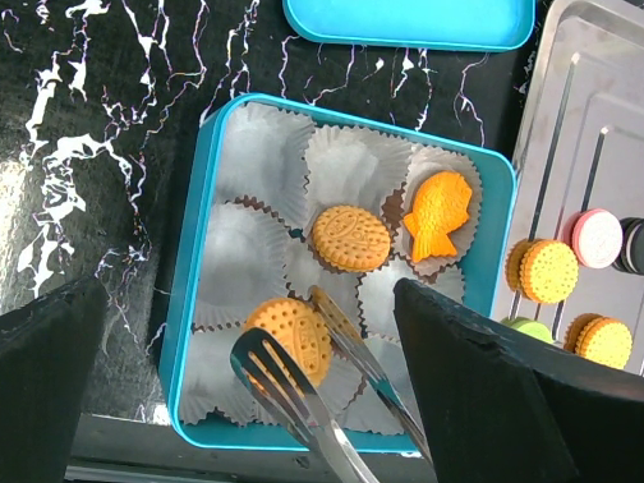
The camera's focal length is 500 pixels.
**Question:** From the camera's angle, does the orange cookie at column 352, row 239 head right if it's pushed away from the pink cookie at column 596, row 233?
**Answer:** No

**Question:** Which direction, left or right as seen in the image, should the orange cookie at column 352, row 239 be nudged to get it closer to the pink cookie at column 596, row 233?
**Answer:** Right

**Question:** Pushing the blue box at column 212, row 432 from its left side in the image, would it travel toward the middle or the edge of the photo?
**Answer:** The middle

